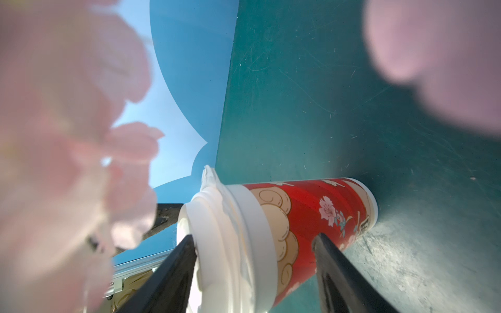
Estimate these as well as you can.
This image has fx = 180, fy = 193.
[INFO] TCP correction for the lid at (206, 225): 0.9 inches left and 0.5 inches up
